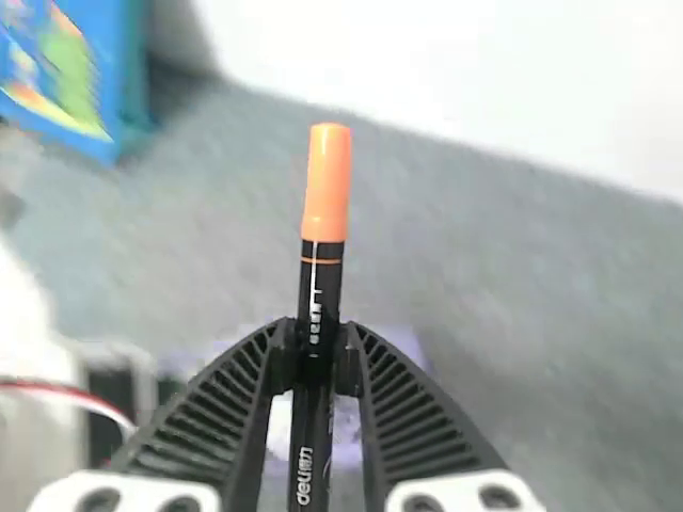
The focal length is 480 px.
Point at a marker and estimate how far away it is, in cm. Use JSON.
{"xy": [323, 213], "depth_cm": 12.9}
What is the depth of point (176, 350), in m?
0.434
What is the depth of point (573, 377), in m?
0.368
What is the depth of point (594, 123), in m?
0.399
